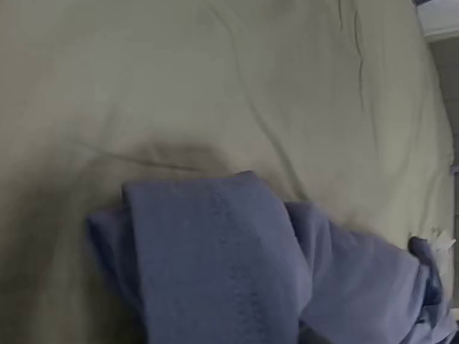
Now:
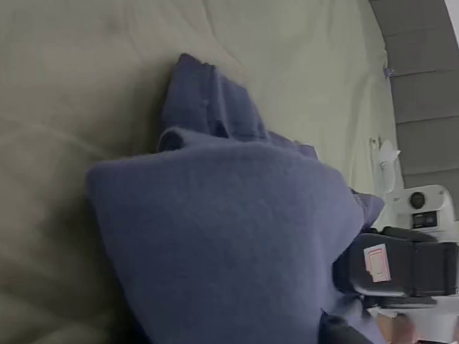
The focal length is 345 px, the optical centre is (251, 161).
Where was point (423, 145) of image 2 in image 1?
out of view
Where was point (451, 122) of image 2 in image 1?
out of view
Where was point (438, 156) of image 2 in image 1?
out of view
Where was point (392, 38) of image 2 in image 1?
out of view
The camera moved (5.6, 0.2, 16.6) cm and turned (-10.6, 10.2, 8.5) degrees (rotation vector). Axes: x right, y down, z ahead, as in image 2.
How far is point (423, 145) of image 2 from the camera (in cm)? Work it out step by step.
Match in image 1: out of view, so can't triangulate
Depth by eye: about 99.0 cm
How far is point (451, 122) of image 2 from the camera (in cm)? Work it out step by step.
Match in image 1: out of view, so can't triangulate
Depth by eye: about 96.1 cm
